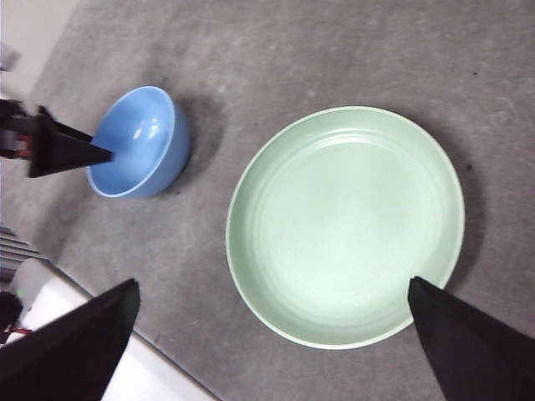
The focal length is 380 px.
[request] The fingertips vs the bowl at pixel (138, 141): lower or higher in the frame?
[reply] lower
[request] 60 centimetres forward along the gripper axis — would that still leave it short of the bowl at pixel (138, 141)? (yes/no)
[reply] no
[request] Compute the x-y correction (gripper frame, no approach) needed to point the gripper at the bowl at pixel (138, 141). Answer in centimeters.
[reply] left 17.4 centimetres / down 3.4 centimetres
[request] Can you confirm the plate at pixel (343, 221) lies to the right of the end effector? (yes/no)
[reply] yes
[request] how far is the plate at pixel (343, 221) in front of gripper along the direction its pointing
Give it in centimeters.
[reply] 18.8 centimetres
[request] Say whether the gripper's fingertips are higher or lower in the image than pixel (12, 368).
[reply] higher
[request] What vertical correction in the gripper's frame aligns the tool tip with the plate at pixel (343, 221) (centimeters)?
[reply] down 6.2 centimetres
